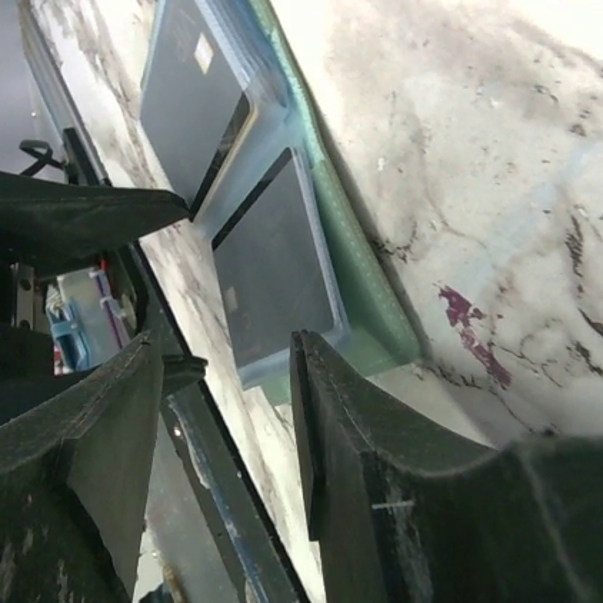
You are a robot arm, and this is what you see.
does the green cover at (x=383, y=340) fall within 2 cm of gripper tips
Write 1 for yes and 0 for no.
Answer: 0
